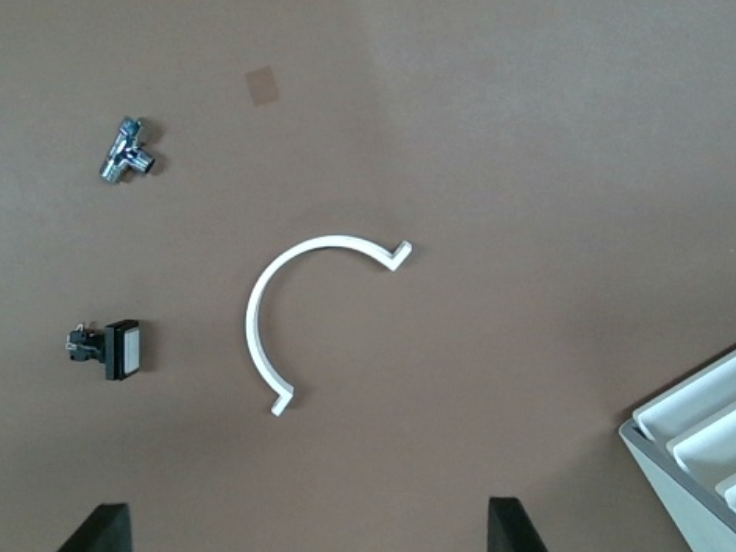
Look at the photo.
[request] What's the range from the camera to pixel <38, 237>? Report lengths in mm. Digits only.
[reply] 539
[request] From the viewpoint of this shot, is pixel <596, 138> under 300 mm away? Write 1 for yes and 0 for no.
[reply] 0
[request] So how far away from us is pixel <130, 337> in this picture? Report lengths in mm. Digits only.
[reply] 532
[request] Say the depth of pixel <226, 350>. Report lengths in mm. Digits only.
[reply] 559
[request] the camera and pixel <594, 69> less than 1100 mm apart? Write 1 for yes and 0 for no.
[reply] 1
[request] Along the viewing direction, how far away is pixel <691, 242>? Report lengths in mm. Digits only.
[reply] 565
